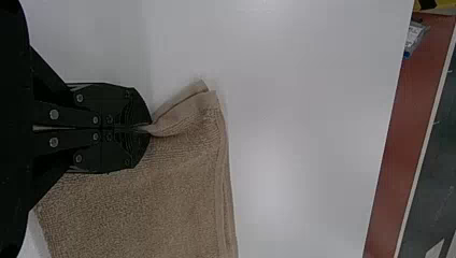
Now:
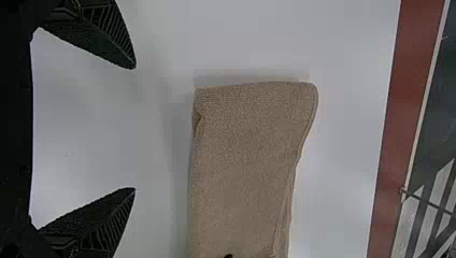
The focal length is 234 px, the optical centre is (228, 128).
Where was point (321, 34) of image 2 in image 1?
[298, 202]
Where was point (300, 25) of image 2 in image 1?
[277, 198]
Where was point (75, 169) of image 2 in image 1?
out of view
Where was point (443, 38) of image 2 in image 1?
[435, 122]
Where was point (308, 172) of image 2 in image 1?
out of view
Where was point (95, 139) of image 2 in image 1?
out of view
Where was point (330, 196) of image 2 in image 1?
out of view
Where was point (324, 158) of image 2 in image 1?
out of view
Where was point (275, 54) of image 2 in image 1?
[248, 227]
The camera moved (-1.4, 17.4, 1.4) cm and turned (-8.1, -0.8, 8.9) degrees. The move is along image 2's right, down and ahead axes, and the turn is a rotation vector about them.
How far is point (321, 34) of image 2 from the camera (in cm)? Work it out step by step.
Match in image 1: (298, 202)
Lens distortion: small
Corrected for the turn = (298, 202) rotated by (8.1, 0.8, -8.9) degrees = (307, 156)
Parallax in y = 156 − 34 = 122 px
Pixels from centre = 156 − 128 = 28 px
Depth = (focal length × move down − pixels from centre × move ahead) ÷ parallax = (234 × 17.4 − 28 × 1.4) ÷ 122 = (4071.6 − 39.2) ÷ 122 = 4032.4 ÷ 122 = 33.1 cm
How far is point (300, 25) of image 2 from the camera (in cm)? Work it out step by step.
Match in image 1: (277, 198)
Lens distortion: small
Corrected for the turn = (277, 198) rotated by (8.1, 0.8, -8.9) degrees = (286, 155)
Parallax in y = 155 − 25 = 130 px
Pixels from centre = 155 − 128 = 27 px
Depth = (focal length × move down − pixels from centre × move ahead) ÷ parallax = (234 × 17.4 − 27 × 1.4) ÷ 130 = (4071.6 − 37.8) ÷ 130 = 4033.8 ÷ 130 = 31.0 cm
